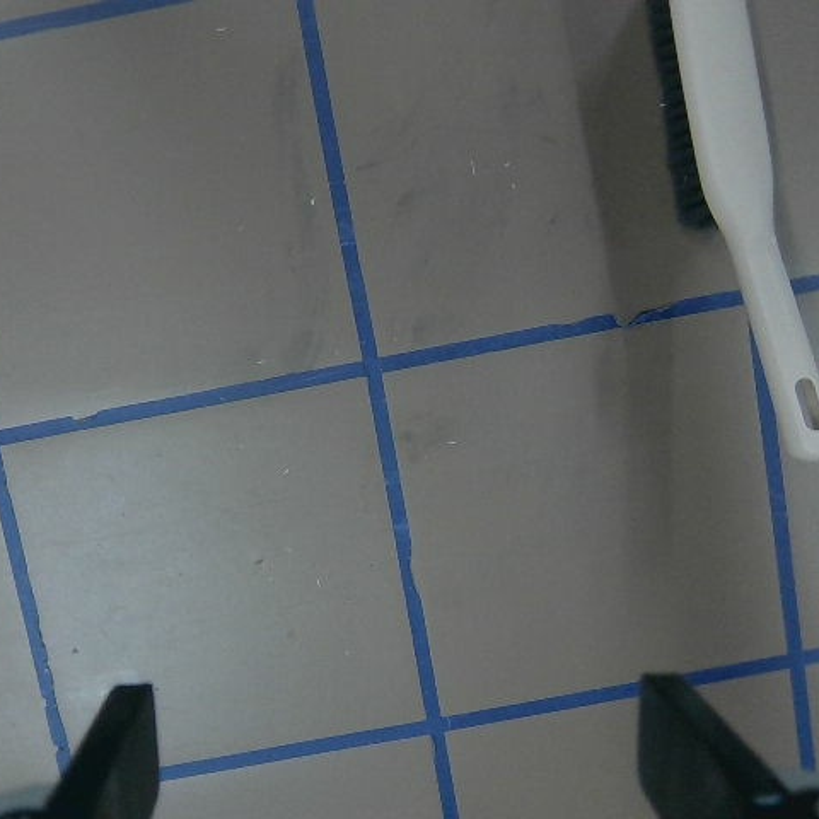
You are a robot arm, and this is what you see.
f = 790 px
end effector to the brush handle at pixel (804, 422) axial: 25 centimetres.
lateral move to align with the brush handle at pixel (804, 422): 23 centimetres right.
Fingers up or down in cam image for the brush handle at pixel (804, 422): Up.
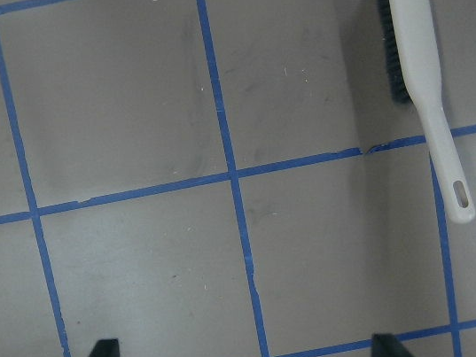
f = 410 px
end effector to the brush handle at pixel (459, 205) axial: 25 centimetres.
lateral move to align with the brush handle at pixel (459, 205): 23 centimetres right.
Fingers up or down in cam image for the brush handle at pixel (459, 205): Up.
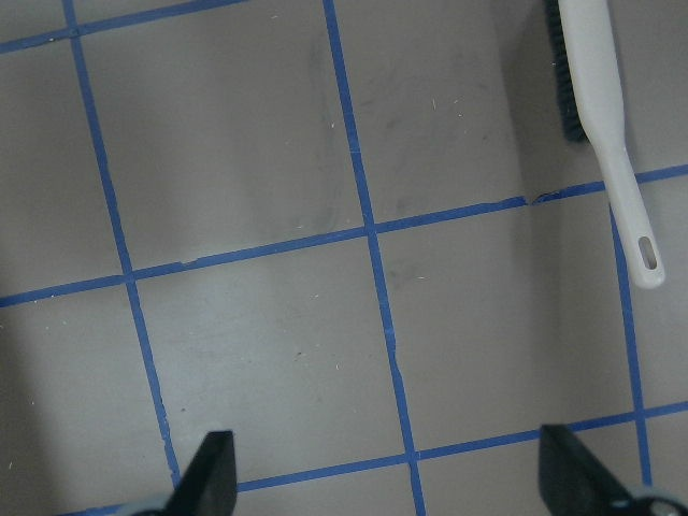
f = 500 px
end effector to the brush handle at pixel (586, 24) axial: 28 centimetres.
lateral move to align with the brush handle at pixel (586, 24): 19 centimetres right.
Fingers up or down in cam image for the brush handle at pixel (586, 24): Up.
